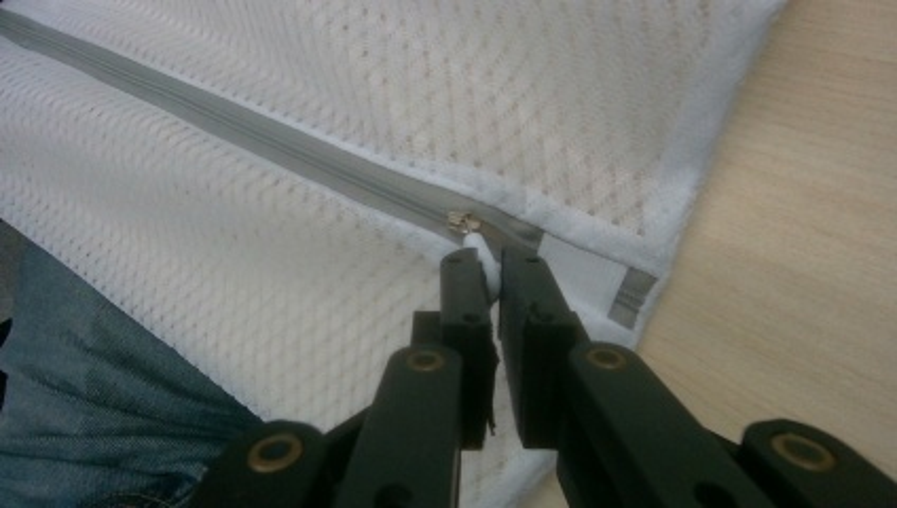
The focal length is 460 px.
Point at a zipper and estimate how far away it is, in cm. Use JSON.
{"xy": [422, 204], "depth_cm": 16.4}
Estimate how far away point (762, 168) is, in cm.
12.4
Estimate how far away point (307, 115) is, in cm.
18.9
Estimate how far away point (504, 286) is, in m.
0.097
